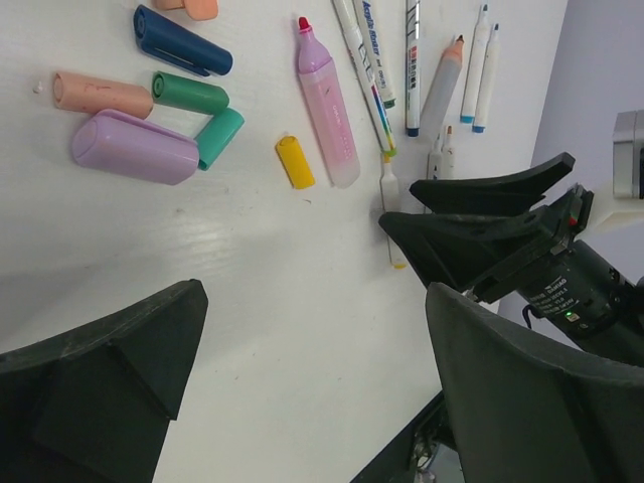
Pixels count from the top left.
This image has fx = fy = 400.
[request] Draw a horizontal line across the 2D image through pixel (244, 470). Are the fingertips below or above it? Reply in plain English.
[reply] The fingertips appear above pixel (244, 470) in the 2D image.
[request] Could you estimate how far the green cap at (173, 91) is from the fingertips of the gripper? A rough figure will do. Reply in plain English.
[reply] The green cap at (173, 91) lies roughly 10 centimeters from the fingertips.
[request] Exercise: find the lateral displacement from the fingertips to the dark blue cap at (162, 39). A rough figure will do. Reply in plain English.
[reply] I need to move sideways to line up with the dark blue cap at (162, 39), and the move is 6 centimeters to the left.
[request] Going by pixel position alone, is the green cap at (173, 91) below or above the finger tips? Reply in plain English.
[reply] In the shot, the green cap at (173, 91) is above the finger tips.
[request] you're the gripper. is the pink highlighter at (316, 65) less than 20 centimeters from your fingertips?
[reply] yes
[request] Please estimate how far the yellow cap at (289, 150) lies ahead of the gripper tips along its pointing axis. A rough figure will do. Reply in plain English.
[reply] Measured along the approach axis, the fingertips are short of the yellow cap at (289, 150) by 10 centimeters.
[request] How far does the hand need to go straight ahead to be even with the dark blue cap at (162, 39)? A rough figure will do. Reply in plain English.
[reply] The axial distance from the jaws to the dark blue cap at (162, 39) is 7 centimeters.
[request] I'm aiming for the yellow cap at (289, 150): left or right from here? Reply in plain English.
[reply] In the photo, the yellow cap at (289, 150) is found to the left of the gripper.
